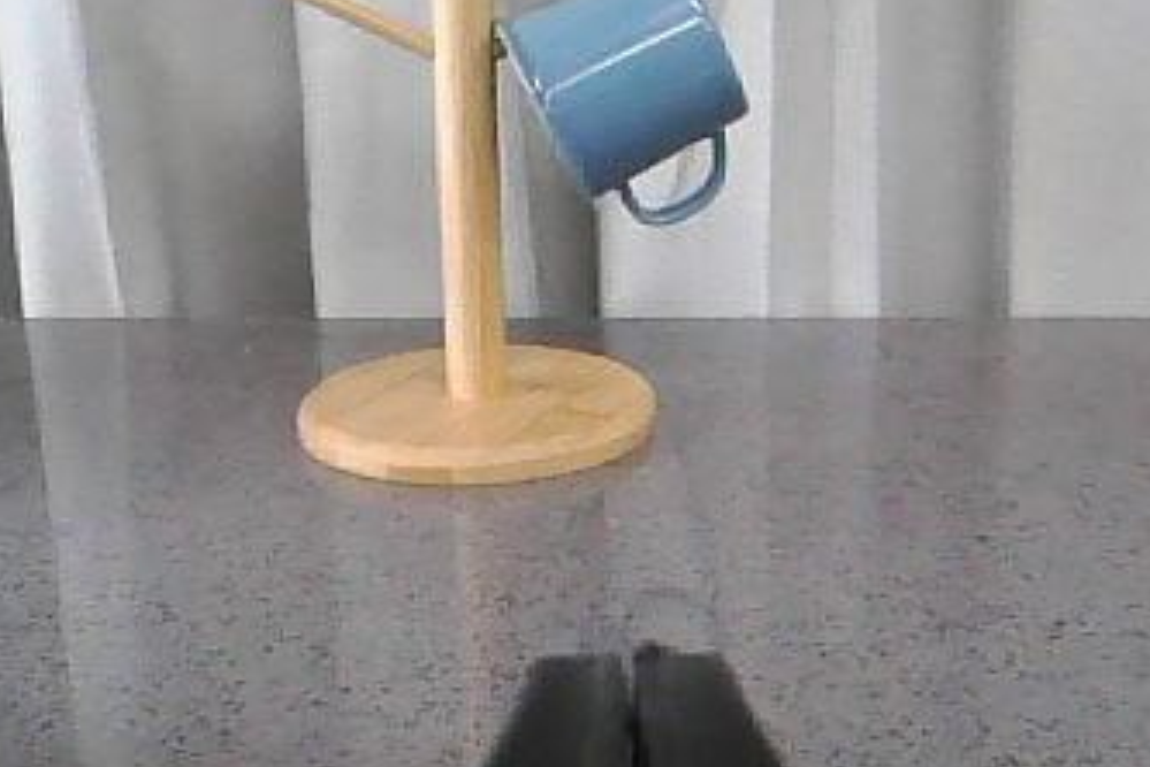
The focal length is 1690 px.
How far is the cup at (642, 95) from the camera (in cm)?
57.5
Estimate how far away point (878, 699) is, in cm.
41.9
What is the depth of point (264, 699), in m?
0.424
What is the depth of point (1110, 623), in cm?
45.6
